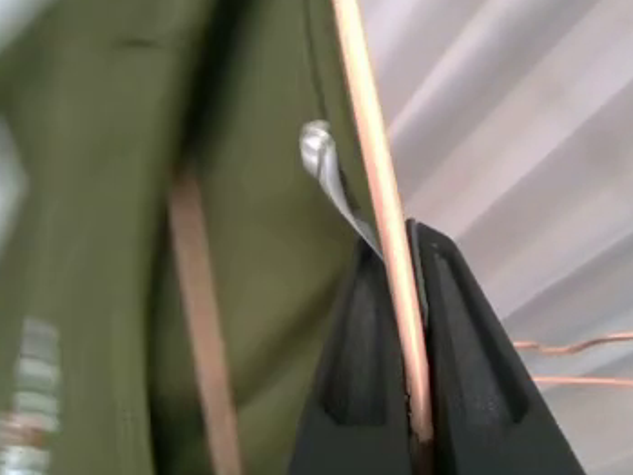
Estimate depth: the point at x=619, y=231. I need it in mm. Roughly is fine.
1036 mm
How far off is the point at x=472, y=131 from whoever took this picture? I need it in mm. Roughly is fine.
1180 mm
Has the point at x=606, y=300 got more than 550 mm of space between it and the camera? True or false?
true
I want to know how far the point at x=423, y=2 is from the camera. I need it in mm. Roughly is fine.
1157 mm
